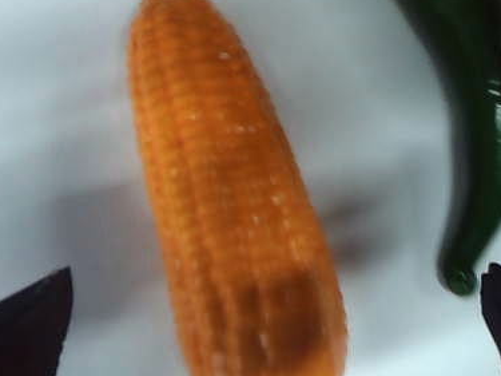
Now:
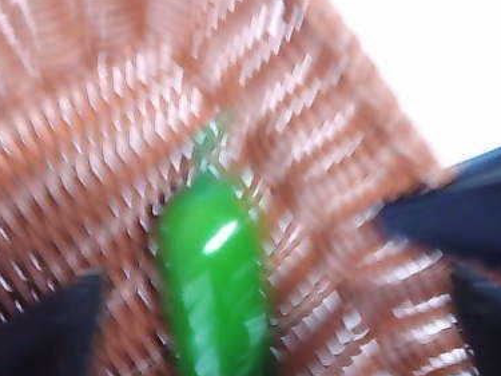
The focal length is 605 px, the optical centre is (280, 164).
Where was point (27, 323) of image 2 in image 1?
on the gripper
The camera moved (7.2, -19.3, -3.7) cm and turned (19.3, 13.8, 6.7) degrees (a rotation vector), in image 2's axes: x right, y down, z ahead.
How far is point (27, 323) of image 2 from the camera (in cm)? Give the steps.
Same point in image 1: it moves with the camera, so can't triangulate
Depth ≈ 9.4 cm
